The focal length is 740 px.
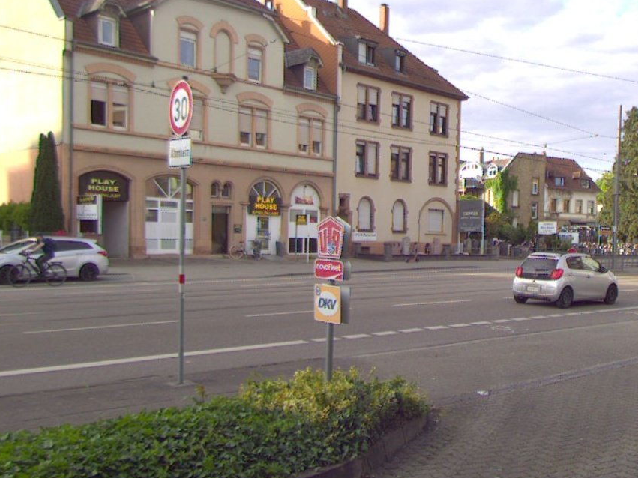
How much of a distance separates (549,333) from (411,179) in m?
37.4

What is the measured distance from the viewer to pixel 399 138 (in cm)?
4916

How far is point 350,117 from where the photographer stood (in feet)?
152

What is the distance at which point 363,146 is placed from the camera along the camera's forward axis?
155 feet

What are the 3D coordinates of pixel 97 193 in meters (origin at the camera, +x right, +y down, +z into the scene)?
(-10.02, -1.97, 36.10)

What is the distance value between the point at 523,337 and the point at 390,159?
132 feet

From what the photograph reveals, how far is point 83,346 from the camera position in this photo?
11400mm

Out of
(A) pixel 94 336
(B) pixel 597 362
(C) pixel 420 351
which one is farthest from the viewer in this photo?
(A) pixel 94 336

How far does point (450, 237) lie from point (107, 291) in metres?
36.6

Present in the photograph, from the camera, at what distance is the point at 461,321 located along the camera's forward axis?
1472 centimetres

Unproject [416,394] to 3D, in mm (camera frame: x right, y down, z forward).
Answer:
(1083, 1653, 8033)

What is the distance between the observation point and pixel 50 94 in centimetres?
3515

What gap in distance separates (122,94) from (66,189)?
204 inches

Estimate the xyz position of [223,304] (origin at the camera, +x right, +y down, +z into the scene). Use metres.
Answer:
(-2.07, 1.42, 16.86)

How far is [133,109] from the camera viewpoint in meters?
36.9

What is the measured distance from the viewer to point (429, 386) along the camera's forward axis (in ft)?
27.6

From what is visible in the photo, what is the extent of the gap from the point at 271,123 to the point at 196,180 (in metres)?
5.78

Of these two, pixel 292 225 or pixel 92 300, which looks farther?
pixel 292 225

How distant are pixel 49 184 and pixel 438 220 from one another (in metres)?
27.2

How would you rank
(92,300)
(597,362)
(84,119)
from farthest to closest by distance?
1. (84,119)
2. (92,300)
3. (597,362)

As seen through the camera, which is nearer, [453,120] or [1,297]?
[1,297]

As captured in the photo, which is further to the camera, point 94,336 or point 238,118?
point 238,118

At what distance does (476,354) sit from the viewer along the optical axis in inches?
424
